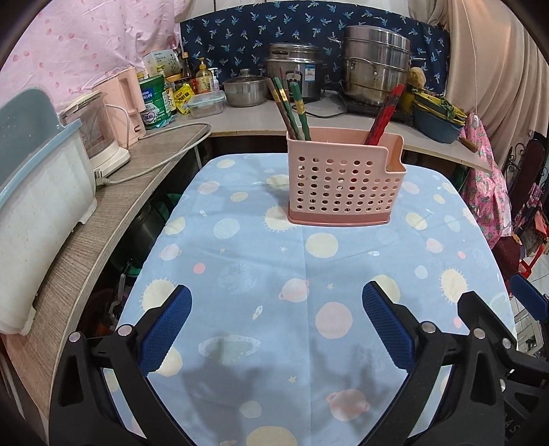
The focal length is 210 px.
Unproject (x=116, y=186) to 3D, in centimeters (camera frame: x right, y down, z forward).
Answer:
(-34.3, -7.7, 35.7)

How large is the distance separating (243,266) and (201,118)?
62.5 cm

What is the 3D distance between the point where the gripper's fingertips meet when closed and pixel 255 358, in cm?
14.5

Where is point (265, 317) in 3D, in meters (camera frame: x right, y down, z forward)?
(-0.012, 0.117, 0.242)

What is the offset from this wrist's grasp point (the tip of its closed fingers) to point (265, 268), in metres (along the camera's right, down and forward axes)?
(-0.013, 0.030, 0.162)

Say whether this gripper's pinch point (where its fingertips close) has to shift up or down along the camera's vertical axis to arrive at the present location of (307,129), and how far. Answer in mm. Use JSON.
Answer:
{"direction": "up", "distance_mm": 146}

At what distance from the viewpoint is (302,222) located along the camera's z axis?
345mm

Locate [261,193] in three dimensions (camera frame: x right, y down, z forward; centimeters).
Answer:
(-2.7, -5.7, 40.9)

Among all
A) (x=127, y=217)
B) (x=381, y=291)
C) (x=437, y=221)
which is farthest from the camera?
(x=437, y=221)

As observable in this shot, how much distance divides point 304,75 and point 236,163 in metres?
0.499

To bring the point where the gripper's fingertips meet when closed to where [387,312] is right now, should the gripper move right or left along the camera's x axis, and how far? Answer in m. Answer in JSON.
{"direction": "right", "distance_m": 0.051}

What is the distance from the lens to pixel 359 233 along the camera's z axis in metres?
0.326

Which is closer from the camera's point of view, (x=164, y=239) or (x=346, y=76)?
(x=164, y=239)

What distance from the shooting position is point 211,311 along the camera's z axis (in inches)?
9.76

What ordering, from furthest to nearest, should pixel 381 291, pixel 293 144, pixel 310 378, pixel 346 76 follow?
pixel 346 76 > pixel 293 144 > pixel 310 378 > pixel 381 291

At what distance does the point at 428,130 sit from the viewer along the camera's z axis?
56.9 cm

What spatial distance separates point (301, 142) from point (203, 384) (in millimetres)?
317

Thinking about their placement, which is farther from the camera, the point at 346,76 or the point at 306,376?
the point at 346,76

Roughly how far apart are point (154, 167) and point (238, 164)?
205 millimetres

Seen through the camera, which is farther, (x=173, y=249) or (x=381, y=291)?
(x=173, y=249)

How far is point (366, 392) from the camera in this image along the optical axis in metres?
0.163

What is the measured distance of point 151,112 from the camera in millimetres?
594

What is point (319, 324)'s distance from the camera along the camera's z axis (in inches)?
9.11

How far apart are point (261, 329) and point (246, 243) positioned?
5.40 inches

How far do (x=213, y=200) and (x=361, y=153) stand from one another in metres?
0.282

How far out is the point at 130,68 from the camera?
0.359 metres

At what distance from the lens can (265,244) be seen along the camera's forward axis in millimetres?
322
